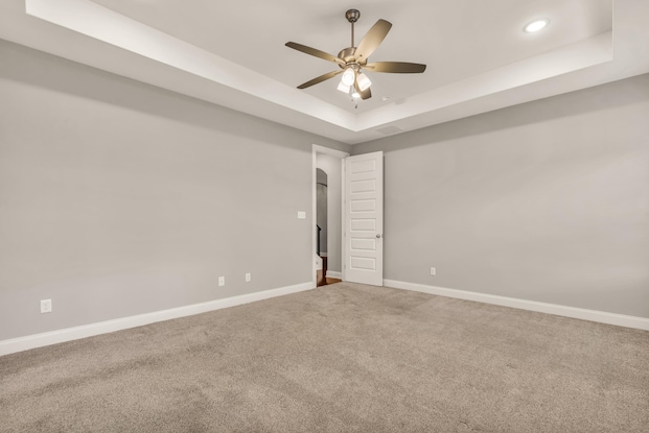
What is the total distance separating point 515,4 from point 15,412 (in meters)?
4.76

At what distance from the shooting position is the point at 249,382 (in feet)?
7.25

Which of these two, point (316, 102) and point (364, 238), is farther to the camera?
point (364, 238)

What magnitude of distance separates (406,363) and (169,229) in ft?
9.87

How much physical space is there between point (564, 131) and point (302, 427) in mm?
4411

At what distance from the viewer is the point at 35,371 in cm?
235

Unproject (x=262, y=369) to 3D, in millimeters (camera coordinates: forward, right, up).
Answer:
(2401, -491, -1225)

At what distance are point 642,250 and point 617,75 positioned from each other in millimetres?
1985

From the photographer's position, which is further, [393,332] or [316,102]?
[316,102]

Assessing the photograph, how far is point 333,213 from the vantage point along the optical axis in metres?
6.54

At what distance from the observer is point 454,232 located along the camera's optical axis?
474 centimetres

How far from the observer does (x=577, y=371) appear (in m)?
2.36

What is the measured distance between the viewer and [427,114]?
14.6 feet

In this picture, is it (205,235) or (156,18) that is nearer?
(156,18)

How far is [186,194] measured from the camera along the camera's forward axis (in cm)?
380

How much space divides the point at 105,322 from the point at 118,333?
182mm

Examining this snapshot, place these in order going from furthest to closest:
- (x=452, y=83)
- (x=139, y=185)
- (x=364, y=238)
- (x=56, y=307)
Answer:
(x=364, y=238), (x=452, y=83), (x=139, y=185), (x=56, y=307)

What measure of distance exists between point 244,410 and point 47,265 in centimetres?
247

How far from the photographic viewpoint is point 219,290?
4.10 m

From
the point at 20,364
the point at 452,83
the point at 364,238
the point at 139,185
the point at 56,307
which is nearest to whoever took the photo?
the point at 20,364

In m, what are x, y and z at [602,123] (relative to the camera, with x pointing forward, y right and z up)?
(3.53, 3.32, 1.11)

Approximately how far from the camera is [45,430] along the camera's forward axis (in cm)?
169

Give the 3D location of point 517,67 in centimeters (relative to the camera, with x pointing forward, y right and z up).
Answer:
(355, 232, 179)
